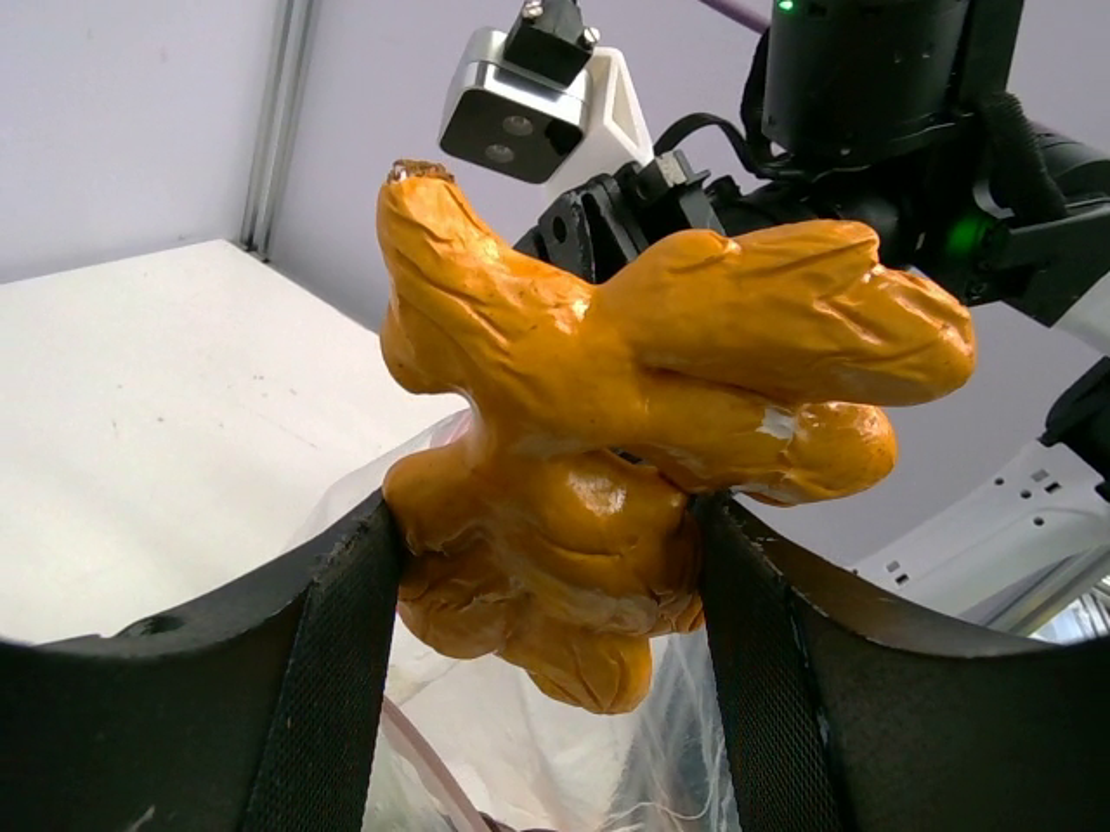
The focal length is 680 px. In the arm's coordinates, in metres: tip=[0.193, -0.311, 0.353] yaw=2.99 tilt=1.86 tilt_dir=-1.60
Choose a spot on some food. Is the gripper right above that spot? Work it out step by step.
Food: at (734, 363)
Spot straight below the gripper: (552, 501)
Gap right in the picture ≈ 0.011 m
Gap up in the picture ≈ -0.019 m, ignoring height (the point only appears above the landing spot because of the viewpoint)
Picture right, in the arm's axes = (cos(yaw), sin(yaw)) = (cos(2.99), sin(2.99)) = (-0.989, 0.151)
Picture up, in the arm's axes = (-sin(yaw), cos(yaw)) = (-0.151, -0.989)
Move = gap right × picture right + gap up × picture up = 0.011 × (-0.989, 0.151) + (-0.019) × (-0.151, -0.989) = (-0.008, 0.020) m
Goal = tip + move = (0.193, -0.311) + (-0.008, 0.020) = (0.185, -0.291) m
Distance to move = √((-0.008)² + 0.020²) = 0.022 m
Lined up (within 0.02 m)? 0.022 ≥ 0.02, so no
